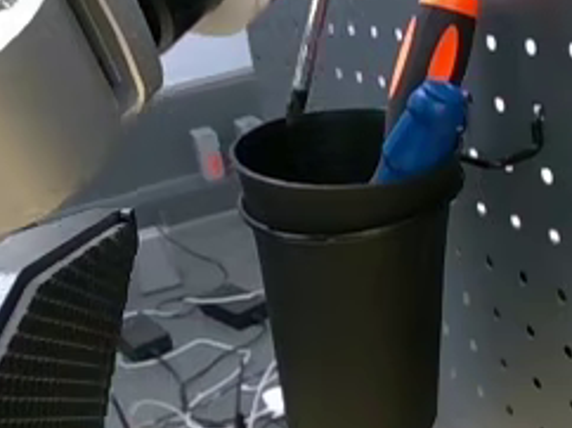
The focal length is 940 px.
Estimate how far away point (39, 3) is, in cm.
18.7
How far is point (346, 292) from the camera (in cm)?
30.2
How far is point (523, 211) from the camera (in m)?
0.344
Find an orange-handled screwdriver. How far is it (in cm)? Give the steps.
Position in the image: (440, 34)
Opposite edges: (401, 51), (466, 70)
Size in the image = sqrt((466 - 401)^2 + (70 - 51)^2) = 68 px
Actual size: about 2.2 cm
Depth = focal length * actual size / size in the image = 940 * 2.2 / 68 = 30.4 cm
